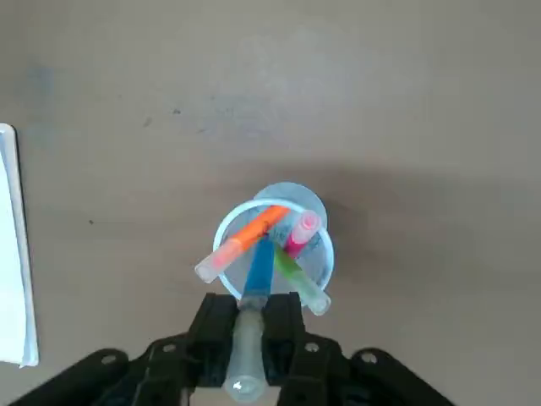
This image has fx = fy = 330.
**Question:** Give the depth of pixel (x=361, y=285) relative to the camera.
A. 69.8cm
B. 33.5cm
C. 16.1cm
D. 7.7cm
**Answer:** B

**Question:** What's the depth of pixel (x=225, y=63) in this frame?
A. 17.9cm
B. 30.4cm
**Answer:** B

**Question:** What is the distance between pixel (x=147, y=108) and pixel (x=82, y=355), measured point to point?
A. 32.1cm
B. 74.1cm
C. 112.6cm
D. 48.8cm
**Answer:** A

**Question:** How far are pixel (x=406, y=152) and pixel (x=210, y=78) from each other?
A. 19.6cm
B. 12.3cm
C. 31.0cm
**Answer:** A

